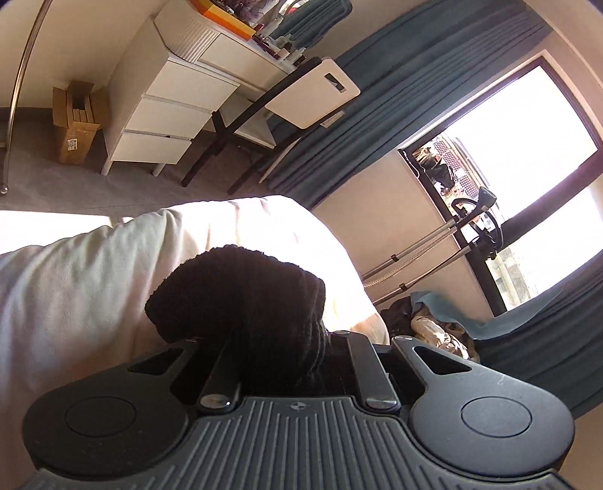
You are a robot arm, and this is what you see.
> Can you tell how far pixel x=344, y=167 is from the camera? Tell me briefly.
About 1.677 m.
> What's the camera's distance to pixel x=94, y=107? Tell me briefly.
Around 0.803 m.
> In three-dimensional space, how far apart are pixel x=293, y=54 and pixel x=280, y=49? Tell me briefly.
Around 0.145 m, point to point.
